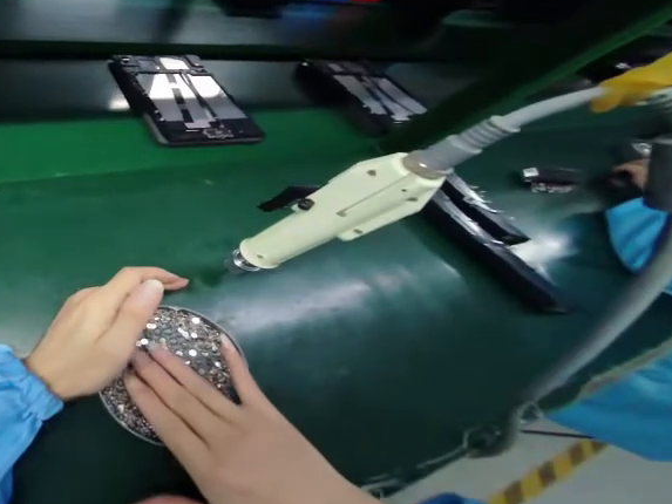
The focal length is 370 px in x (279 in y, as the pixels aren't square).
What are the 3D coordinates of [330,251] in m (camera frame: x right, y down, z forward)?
(-0.003, 0.000, 0.476)

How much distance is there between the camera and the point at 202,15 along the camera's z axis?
751mm

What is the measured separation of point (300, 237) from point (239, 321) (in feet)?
0.413

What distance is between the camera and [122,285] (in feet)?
0.743

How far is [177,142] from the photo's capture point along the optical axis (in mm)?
424

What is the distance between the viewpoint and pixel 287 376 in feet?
1.152

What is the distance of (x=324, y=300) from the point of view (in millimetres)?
426

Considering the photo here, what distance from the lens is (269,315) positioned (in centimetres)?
37.5

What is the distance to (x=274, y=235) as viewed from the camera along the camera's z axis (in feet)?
0.981

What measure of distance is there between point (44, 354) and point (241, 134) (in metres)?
0.429

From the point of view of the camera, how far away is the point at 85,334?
0.200 meters

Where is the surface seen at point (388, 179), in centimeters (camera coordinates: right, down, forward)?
(2.6, -5.0, 23.8)

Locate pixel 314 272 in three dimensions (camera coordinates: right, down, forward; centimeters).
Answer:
(-1.8, 2.8, 44.1)

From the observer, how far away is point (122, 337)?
0.680ft
